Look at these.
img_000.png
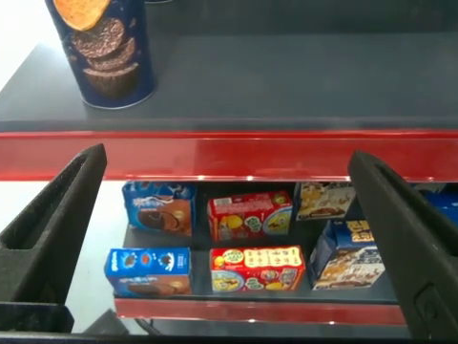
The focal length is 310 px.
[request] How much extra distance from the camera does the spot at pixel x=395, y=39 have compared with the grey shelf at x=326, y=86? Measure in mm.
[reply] ~56 millimetres
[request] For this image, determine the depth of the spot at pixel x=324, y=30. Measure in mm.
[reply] ~334 millimetres
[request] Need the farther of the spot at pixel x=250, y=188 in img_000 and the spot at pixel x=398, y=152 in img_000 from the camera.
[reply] the spot at pixel x=250, y=188 in img_000
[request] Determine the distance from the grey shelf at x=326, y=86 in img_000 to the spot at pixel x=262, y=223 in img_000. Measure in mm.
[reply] ~320 millimetres
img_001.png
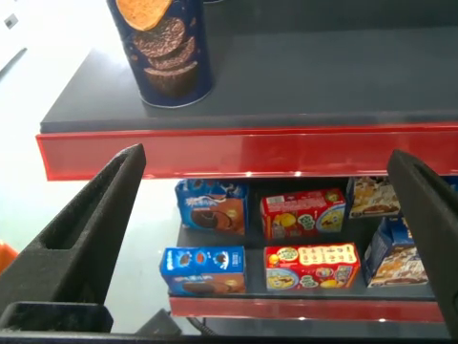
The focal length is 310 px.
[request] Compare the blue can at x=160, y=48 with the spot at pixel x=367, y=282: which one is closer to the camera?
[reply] the blue can at x=160, y=48
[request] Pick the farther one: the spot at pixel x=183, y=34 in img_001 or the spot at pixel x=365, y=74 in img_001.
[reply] the spot at pixel x=365, y=74 in img_001
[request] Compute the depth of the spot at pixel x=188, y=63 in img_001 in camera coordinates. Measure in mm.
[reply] ~231 millimetres
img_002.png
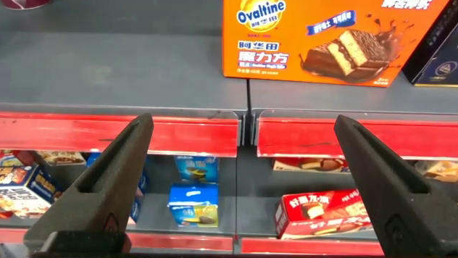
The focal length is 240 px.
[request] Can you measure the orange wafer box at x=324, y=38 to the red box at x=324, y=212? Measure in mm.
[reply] ~378 millimetres
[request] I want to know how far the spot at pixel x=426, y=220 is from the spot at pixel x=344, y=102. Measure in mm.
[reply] ~185 millimetres
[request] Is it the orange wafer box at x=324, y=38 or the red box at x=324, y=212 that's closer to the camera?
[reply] the orange wafer box
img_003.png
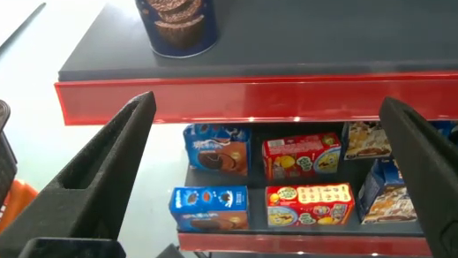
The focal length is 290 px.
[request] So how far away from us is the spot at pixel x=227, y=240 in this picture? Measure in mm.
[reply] ~522 millimetres
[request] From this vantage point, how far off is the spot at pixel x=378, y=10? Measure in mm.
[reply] ~274 millimetres
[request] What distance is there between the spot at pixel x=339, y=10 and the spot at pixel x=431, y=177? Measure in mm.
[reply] ~236 millimetres
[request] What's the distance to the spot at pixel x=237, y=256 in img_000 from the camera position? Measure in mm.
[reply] ~481 millimetres
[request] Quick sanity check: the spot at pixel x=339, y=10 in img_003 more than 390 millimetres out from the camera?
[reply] no
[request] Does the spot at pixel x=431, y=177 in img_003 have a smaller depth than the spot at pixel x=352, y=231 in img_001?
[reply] yes
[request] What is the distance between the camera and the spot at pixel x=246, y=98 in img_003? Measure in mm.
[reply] ~245 millimetres
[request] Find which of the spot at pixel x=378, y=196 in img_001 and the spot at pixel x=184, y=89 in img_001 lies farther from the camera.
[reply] the spot at pixel x=378, y=196 in img_001
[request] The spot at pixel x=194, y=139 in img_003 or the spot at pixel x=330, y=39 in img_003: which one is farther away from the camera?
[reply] the spot at pixel x=194, y=139 in img_003
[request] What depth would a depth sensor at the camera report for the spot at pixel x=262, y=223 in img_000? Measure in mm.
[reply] ~545 millimetres
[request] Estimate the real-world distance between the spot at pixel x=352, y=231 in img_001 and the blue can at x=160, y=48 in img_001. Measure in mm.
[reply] ~467 millimetres
